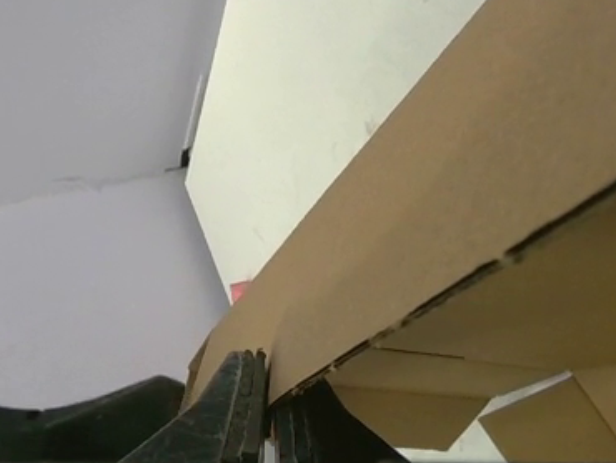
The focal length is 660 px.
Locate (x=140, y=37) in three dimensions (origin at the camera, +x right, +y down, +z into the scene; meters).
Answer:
(-0.188, -0.217, 0.734)

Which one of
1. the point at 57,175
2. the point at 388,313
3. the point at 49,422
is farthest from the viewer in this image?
the point at 57,175

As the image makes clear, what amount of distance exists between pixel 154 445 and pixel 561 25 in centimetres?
7.2

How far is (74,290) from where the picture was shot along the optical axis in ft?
2.920

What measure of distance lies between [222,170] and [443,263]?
0.758 m

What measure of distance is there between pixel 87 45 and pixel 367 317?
2.287 ft

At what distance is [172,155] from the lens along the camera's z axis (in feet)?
3.224

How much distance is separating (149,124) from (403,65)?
0.537 metres

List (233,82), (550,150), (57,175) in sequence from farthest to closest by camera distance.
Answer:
(57,175) > (233,82) > (550,150)

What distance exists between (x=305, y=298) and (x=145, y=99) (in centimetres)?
76.0

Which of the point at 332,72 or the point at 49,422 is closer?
the point at 49,422

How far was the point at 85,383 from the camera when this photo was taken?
2.752 feet

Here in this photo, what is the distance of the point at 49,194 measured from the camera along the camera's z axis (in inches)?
36.65

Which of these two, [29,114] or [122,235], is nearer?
[29,114]

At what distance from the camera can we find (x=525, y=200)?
6.6 cm

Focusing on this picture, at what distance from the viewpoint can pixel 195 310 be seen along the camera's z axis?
3.050 ft

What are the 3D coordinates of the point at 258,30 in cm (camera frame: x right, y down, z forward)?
(-4.7, -18.9, 62.6)

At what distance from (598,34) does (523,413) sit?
0.321m

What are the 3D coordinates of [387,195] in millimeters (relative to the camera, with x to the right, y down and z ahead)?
(13, -6, 107)

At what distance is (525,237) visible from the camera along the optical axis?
2.48 inches

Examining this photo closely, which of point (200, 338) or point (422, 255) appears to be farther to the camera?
point (200, 338)

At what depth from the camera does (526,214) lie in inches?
2.53

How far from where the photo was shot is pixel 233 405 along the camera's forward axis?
0.104m
